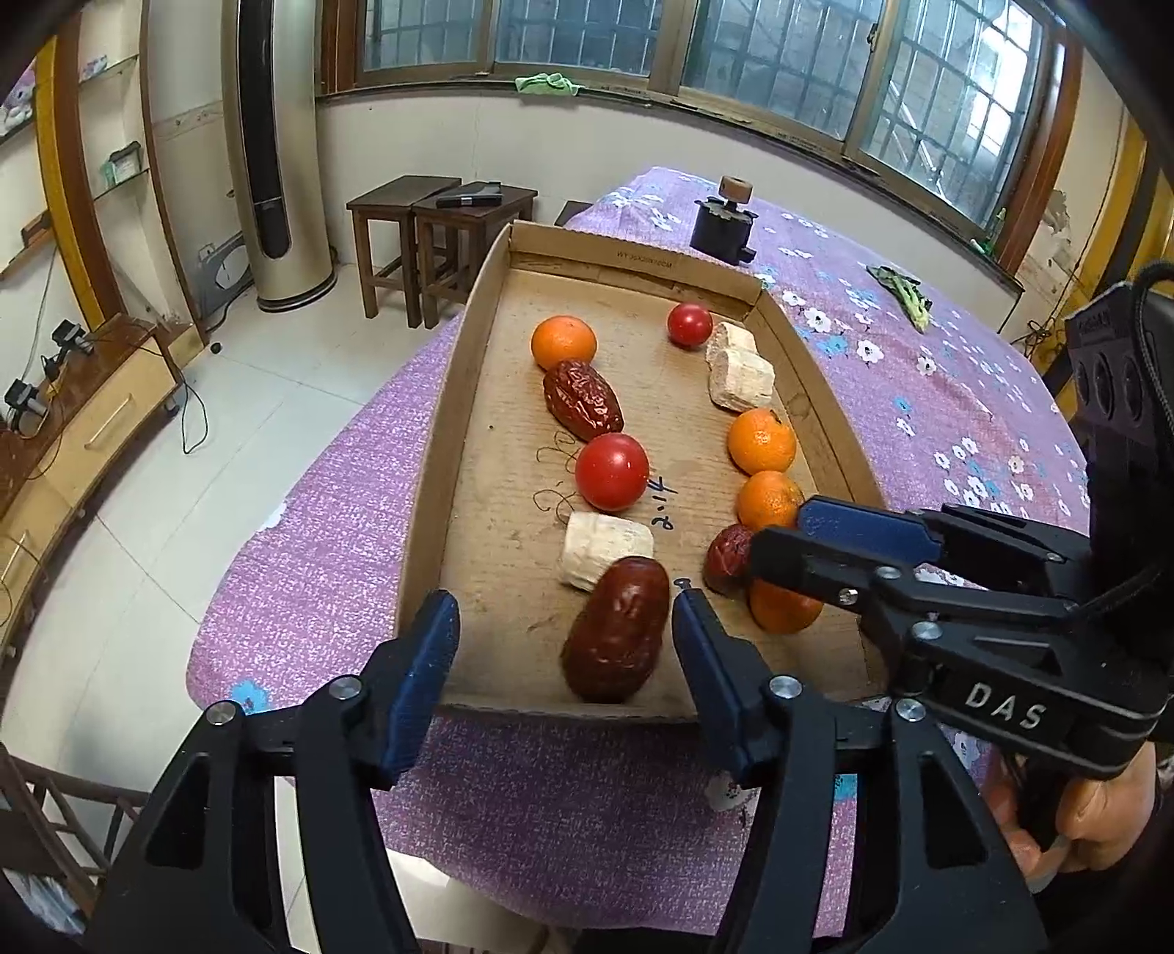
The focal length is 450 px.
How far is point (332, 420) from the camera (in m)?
1.21
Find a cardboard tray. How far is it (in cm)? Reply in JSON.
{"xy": [499, 468], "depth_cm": 19.3}
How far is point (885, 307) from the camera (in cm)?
44.8
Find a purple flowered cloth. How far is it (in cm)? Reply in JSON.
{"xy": [572, 823], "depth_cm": 11.8}
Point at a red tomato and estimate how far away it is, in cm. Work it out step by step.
Location: (613, 465)
Endpoints: (585, 499), (640, 444)
Size in pixels = √((640 − 585)² + (499 − 444)²) = 78 px
Physical size ≈ 3.0 cm
Distance = focal length × physical size / size in pixels = 450 × 3.0 / 78 = 17.3 cm
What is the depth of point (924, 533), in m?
0.12
